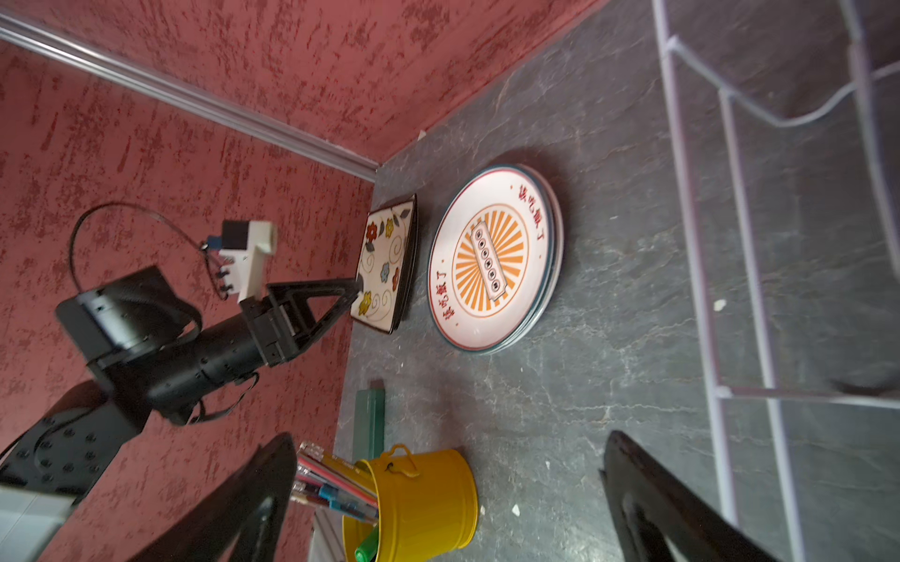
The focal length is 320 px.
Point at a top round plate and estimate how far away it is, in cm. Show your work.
Location: (489, 274)
Edge pixels: (463, 348), (519, 169)
Size in pixels = √((519 - 463)² + (348 - 169)²) = 188 px
True size ≈ 19.5 cm
Depth = focal length × true size / size in pixels = 320 × 19.5 / 188 = 33.2 cm
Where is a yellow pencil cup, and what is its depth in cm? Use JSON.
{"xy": [426, 490], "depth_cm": 31.1}
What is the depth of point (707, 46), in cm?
23.6
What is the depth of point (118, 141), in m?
0.552
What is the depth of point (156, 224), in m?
0.578
